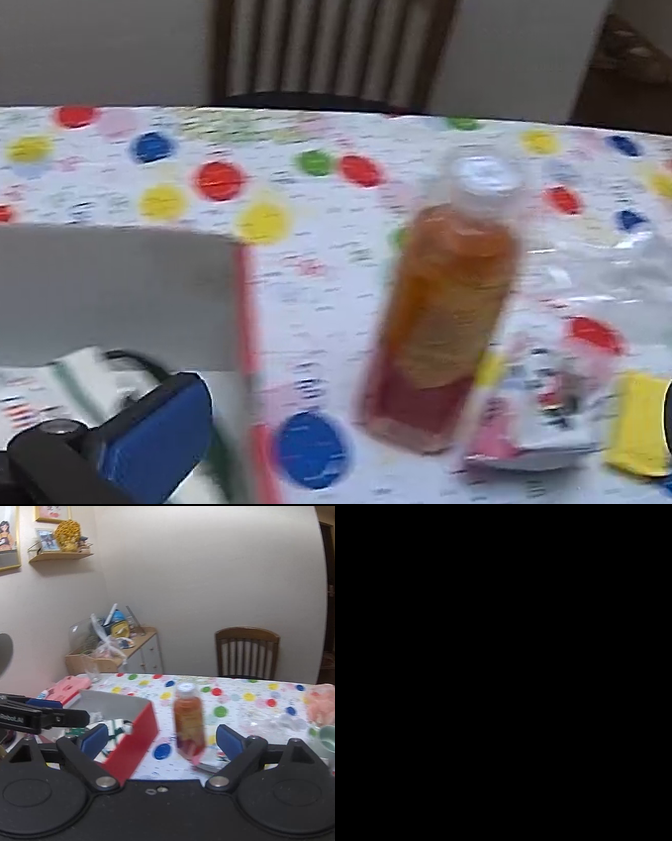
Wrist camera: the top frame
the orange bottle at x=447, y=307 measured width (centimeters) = 5.8
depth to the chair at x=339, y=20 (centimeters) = 132.6
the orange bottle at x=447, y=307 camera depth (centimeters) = 35.6
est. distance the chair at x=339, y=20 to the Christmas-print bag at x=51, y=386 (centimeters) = 108.8
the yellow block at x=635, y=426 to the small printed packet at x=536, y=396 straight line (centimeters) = 7.7
